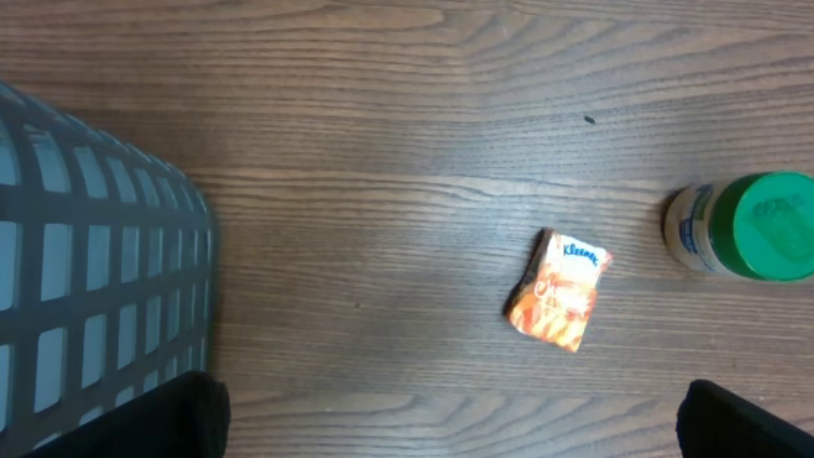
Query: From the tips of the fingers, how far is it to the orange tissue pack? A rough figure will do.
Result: 0.24 m.
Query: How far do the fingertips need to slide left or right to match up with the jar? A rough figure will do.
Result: 0.18 m to the right.
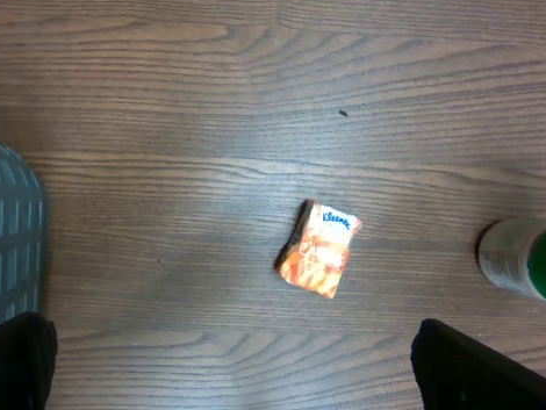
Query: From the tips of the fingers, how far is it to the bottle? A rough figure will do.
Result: 0.31 m.
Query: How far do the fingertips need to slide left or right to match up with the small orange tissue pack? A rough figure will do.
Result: 0.07 m to the right.
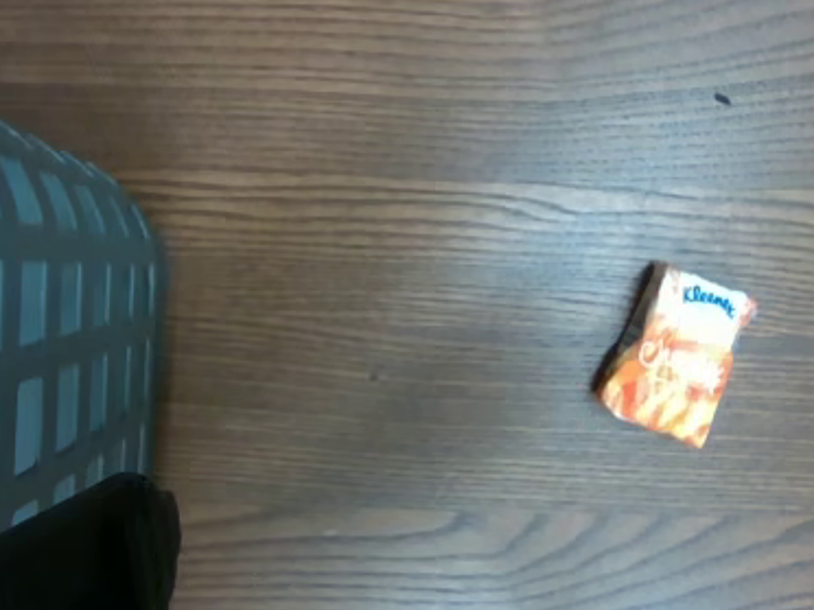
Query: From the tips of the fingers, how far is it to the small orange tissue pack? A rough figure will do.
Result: 0.24 m.
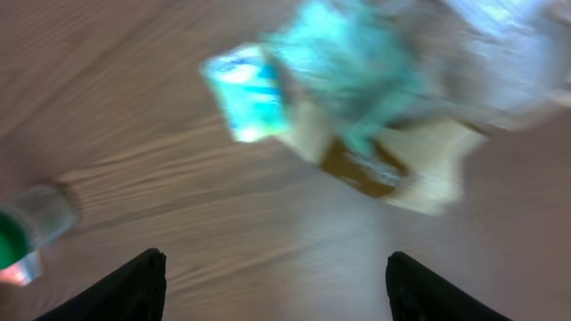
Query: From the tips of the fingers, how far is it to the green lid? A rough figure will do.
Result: 0.34 m.
